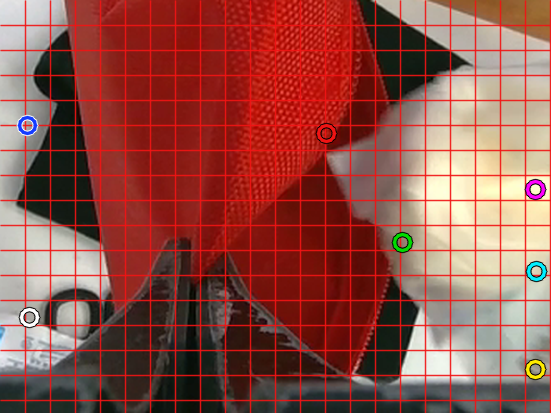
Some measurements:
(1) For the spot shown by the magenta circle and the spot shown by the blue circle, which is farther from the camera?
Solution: spot shown by the blue circle
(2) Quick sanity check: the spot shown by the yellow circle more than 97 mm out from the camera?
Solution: Yes.
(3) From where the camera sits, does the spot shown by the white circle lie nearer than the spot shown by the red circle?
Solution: No.
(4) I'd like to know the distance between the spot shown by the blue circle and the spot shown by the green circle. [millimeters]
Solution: 279
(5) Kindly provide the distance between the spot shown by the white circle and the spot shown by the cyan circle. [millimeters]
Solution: 269
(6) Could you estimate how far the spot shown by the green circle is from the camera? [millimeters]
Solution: 123
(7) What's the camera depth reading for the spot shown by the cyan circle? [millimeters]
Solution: 131
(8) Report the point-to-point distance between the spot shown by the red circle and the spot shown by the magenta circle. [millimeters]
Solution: 42
